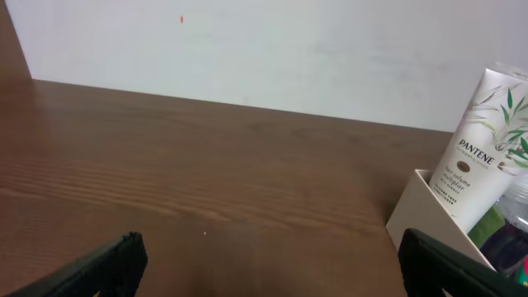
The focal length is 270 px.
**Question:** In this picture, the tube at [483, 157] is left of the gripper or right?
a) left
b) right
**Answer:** b

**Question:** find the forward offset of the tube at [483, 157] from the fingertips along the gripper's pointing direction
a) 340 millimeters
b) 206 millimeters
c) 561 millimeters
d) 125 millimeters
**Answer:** d

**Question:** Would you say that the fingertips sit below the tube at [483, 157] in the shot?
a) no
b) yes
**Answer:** b

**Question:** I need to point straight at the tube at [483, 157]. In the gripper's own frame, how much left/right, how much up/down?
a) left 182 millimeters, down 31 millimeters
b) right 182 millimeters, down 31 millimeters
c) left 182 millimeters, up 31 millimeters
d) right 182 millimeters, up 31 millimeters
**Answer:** b

